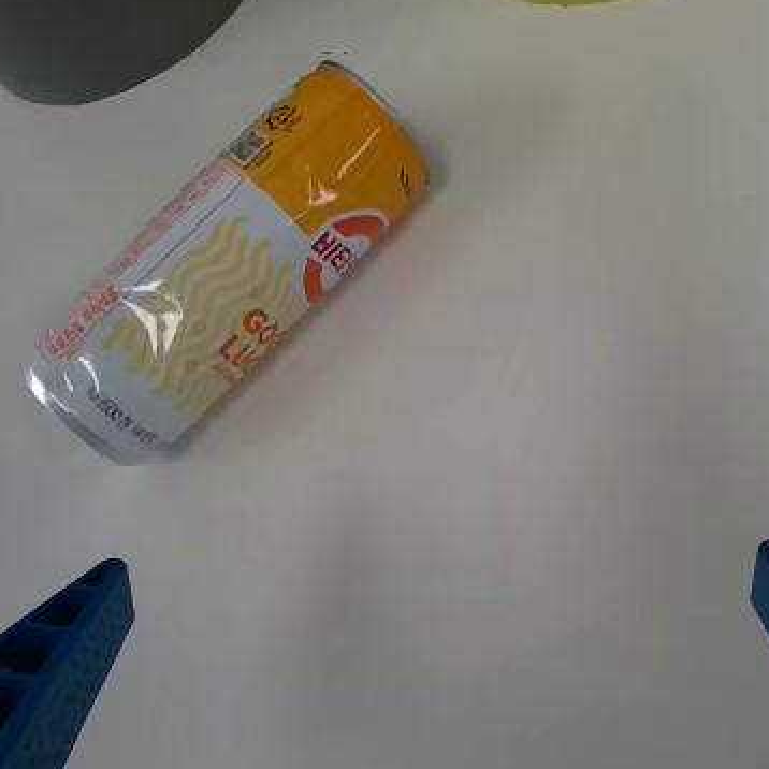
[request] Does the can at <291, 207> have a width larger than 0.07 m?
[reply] No
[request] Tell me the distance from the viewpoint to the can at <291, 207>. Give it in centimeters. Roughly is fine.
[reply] 25 cm
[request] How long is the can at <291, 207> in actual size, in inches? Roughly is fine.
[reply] 5 in
